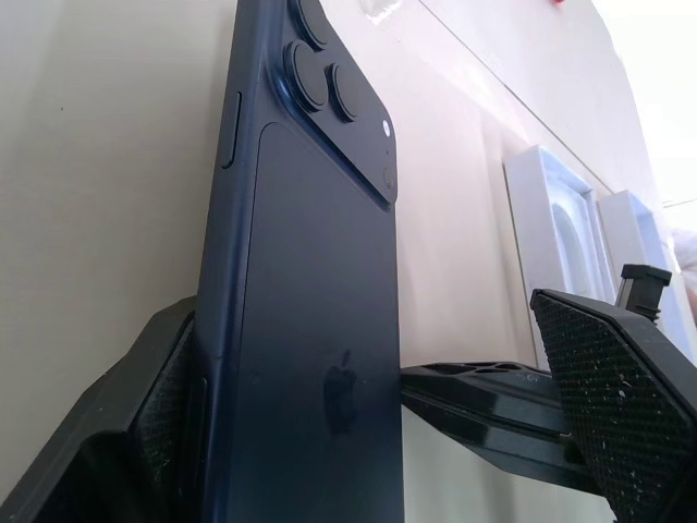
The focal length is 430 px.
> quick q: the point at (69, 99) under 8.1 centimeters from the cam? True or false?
False
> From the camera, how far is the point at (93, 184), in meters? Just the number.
0.104
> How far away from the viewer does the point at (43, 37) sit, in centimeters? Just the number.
10.5
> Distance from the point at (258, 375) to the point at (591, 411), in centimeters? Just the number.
6.0
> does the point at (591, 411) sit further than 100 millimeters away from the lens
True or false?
False
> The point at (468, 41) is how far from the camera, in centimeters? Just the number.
30.5
